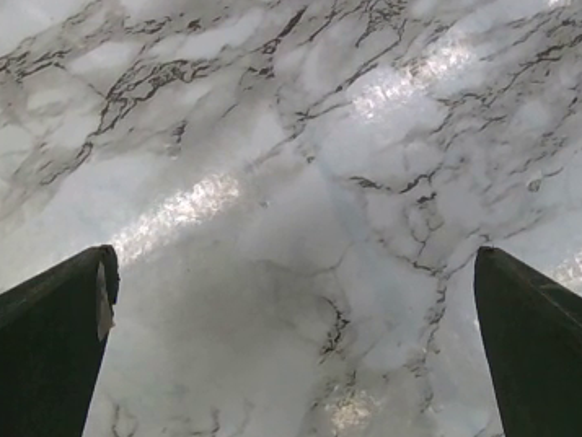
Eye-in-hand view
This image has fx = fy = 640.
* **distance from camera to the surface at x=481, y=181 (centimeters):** 21
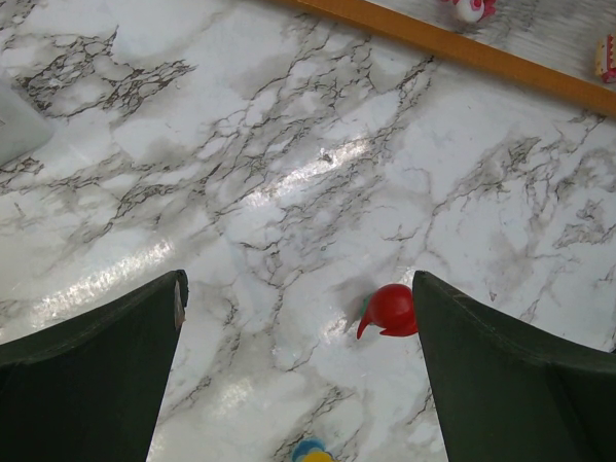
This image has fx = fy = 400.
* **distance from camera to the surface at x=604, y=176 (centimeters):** 38
